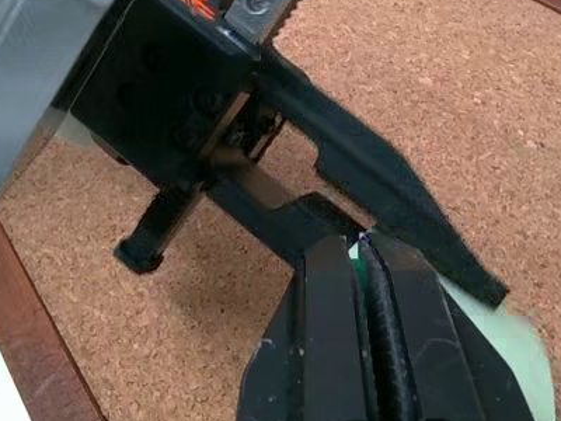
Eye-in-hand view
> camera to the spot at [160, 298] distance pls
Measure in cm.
~18.8 centimetres
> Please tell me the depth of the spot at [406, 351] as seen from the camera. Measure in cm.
~6.5 centimetres
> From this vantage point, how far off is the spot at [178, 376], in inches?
~6.7 inches
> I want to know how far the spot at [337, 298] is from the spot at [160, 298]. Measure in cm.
~12.6 centimetres
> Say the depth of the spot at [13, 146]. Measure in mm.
~77 millimetres
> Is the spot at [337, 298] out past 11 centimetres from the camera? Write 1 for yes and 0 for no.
0
